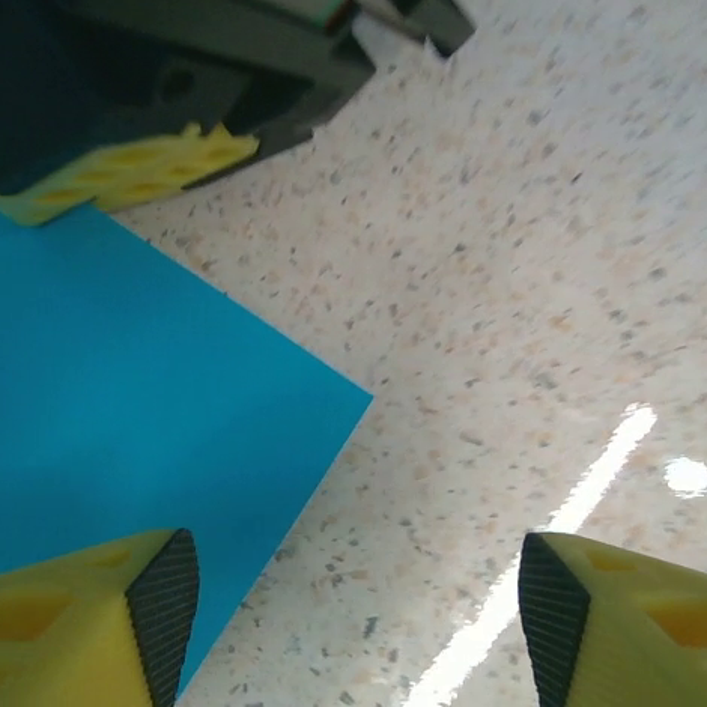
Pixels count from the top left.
What's the distance from the claw tips to the teal paper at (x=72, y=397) in cm? 8.8 cm
